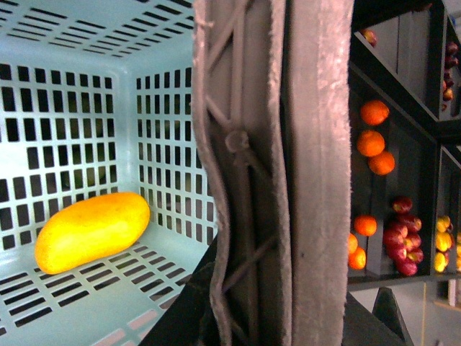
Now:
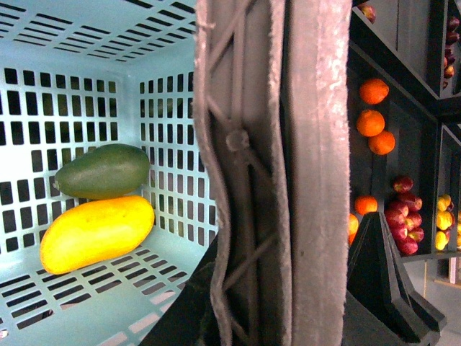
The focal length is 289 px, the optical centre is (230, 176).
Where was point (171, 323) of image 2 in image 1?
on the gripper
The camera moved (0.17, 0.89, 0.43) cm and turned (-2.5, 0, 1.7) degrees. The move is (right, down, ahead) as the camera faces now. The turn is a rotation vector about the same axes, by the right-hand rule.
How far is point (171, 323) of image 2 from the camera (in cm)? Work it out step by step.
In image 1: it moves with the camera, so can't triangulate
Depth ~ 6.4 cm
